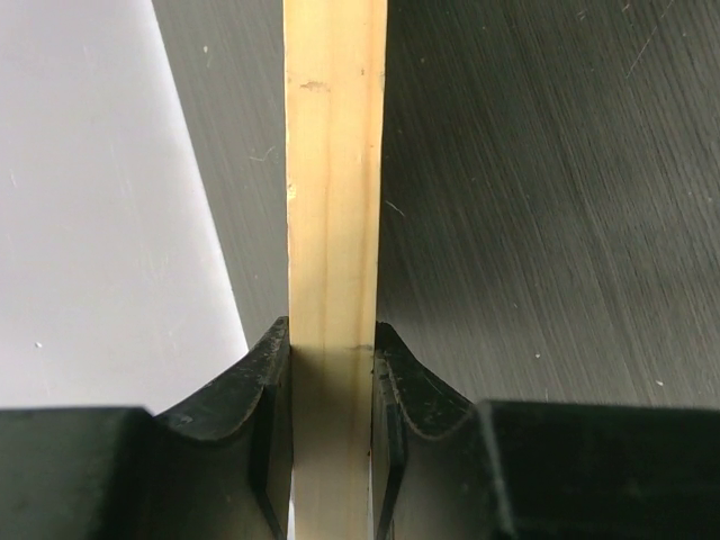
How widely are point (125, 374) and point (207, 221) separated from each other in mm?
227

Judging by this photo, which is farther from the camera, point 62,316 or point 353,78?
point 62,316

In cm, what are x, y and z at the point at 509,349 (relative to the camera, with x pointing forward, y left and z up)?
(34.9, -10.5, -5.6)

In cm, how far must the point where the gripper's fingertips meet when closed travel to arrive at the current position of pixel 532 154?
21.8

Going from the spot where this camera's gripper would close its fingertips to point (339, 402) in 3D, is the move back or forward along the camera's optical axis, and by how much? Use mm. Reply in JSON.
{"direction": "back", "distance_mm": 30}

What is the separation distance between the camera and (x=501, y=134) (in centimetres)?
32.1

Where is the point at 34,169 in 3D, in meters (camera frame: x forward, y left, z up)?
(0.561, 0.391, 0.121)

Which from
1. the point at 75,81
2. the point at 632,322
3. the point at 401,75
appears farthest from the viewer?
the point at 75,81

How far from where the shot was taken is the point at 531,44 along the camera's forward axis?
0.30m

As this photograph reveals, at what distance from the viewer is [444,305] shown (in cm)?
38.4

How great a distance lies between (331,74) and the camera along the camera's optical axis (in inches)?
4.04

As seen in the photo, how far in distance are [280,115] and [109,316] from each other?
0.32 metres

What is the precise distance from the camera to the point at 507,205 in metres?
0.33

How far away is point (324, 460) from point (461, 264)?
0.863 ft

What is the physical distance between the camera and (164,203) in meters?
0.65

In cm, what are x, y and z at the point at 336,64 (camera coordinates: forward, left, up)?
(10.2, 0.5, 4.3)

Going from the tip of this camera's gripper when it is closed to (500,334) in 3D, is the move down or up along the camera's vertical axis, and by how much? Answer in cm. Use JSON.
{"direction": "down", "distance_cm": 2.7}

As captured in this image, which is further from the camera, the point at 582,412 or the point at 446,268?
the point at 446,268

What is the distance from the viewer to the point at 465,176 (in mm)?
349

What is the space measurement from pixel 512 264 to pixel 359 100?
255 millimetres

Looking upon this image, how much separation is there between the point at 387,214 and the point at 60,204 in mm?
419

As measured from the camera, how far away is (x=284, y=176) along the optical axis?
512 mm

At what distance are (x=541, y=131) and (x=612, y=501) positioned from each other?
0.30 meters

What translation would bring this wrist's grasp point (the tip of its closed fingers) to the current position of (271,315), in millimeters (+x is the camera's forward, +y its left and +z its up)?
(437, 98, -36)

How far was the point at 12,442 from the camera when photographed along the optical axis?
0.102ft

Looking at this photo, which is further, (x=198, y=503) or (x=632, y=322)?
(x=632, y=322)

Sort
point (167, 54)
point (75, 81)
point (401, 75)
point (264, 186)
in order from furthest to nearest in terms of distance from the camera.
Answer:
point (167, 54) → point (75, 81) → point (264, 186) → point (401, 75)
